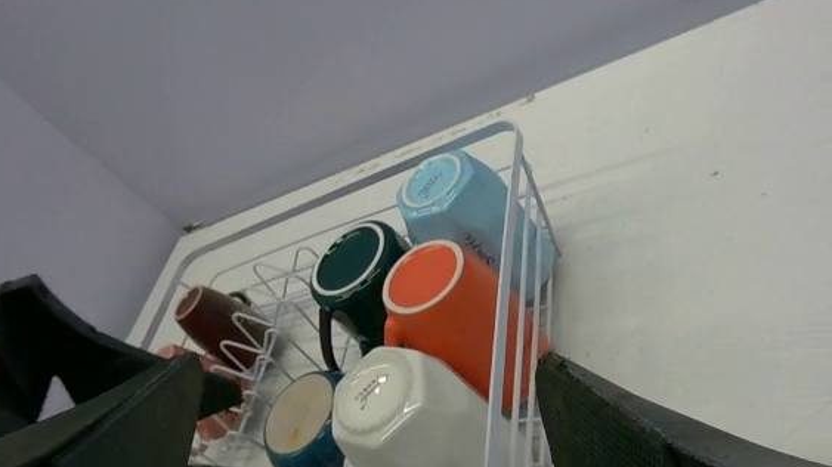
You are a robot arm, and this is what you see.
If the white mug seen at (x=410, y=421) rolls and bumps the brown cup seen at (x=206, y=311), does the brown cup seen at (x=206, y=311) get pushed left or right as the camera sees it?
left
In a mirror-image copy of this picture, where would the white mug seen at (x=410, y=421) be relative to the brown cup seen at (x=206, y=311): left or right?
left
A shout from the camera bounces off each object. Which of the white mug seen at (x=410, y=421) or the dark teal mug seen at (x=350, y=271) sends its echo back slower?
the dark teal mug
